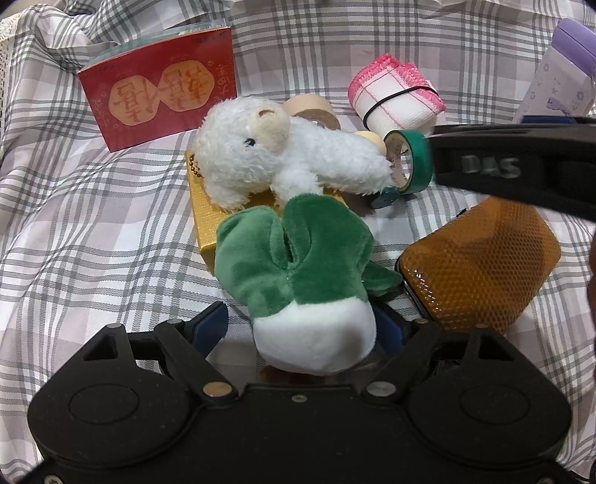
Operator: distance from camera to the spot at pixel 210,318, in millimetres?
Robot: 112 mm
Operator: distance from camera to the spot at pixel 325,318, in millimetres?
Robot: 98 mm
Operator: distance from camera to the spot at pixel 187,328, in millimetres?
Robot: 98 mm
Operator: distance from camera to the spot at pixel 216,406, in millimetres?
Robot: 54 mm
Operator: distance from camera to the spot at pixel 496,100, in millimetres?
Robot: 224 mm
Operator: distance from camera to the spot at pixel 411,257, in millimetres?
Robot: 148 mm
Operator: I'm wondering how far the spot at pixel 522,209 is from the spot at pixel 216,406. Use millimetres.
Robot: 238 mm
Operator: Camera-to-spot at pixel 522,209 range, in millimetres?
Robot: 170 mm
